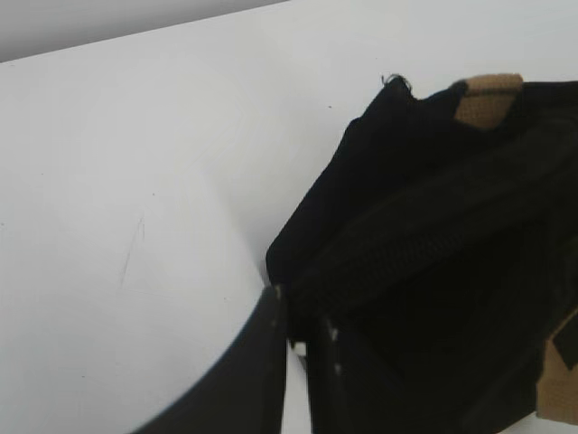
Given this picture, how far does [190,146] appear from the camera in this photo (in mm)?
313

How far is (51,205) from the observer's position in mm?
269

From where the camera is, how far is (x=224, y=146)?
1.047 ft

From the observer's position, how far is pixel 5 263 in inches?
9.65

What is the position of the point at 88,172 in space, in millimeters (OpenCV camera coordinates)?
(-129, -19, 287)

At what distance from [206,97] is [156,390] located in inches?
8.36

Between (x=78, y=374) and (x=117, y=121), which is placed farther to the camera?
(x=117, y=121)

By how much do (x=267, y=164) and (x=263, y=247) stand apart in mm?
68

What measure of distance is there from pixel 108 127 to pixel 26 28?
12.3cm

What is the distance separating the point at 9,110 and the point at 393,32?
34.1 cm

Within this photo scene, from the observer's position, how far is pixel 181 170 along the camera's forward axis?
0.986 feet

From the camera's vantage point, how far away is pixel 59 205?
0.27 metres

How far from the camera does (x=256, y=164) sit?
1.033ft

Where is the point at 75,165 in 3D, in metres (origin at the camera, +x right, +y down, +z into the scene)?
(-0.138, -0.024, 0.289)

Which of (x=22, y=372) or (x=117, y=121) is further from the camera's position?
(x=117, y=121)

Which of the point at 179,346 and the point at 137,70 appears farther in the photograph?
the point at 137,70

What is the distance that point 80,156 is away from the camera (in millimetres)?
293

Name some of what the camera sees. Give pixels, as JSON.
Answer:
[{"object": "bag", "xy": [424, 254]}]
